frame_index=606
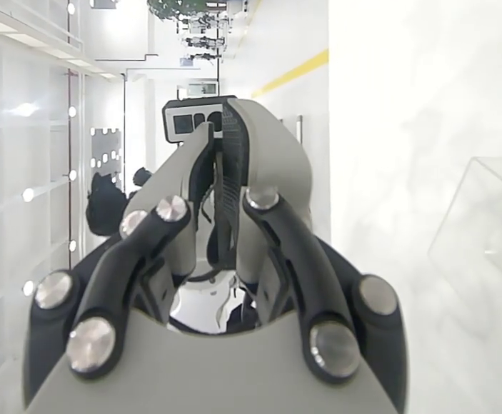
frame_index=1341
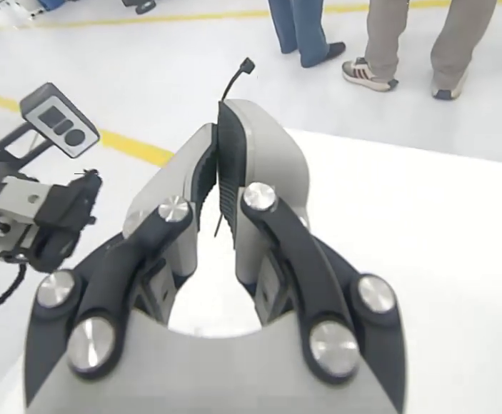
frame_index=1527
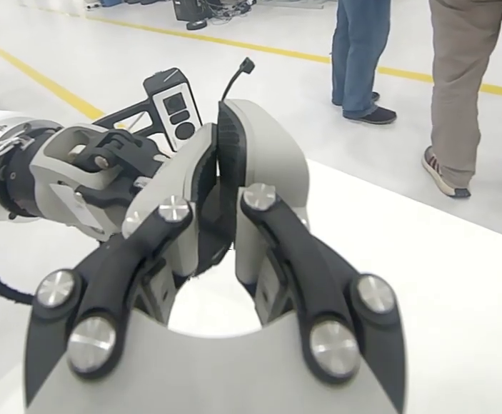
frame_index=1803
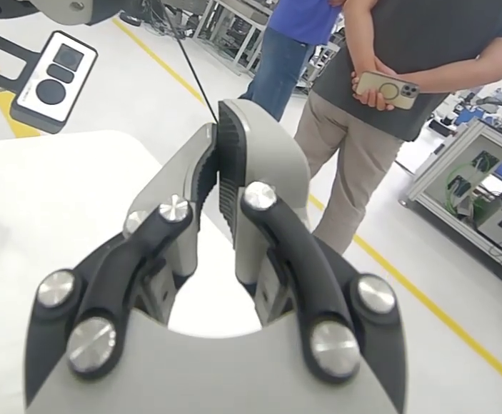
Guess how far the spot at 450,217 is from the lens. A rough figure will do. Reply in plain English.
Looks like 298 centimetres.
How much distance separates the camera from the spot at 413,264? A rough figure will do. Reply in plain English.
243 centimetres or so.
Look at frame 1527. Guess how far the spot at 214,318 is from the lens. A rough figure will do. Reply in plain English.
42 centimetres, roughly.
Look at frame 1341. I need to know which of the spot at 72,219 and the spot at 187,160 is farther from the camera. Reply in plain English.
I think the spot at 72,219.
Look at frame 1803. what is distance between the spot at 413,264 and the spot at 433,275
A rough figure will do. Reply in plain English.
15 centimetres
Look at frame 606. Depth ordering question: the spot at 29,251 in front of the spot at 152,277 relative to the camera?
No.
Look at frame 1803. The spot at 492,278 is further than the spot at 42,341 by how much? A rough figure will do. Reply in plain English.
by 295 centimetres
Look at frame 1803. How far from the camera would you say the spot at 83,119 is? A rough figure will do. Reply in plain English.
Close to 158 centimetres.
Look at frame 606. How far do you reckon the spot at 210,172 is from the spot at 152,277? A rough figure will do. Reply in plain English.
approx 5 centimetres
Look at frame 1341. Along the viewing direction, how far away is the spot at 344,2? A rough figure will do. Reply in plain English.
201 centimetres, roughly.
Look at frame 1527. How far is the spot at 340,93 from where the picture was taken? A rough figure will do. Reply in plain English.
About 181 centimetres from the camera.
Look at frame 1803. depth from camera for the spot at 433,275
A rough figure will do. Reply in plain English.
Approximately 247 centimetres.
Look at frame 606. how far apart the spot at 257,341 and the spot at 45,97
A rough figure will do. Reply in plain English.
About 737 centimetres apart.
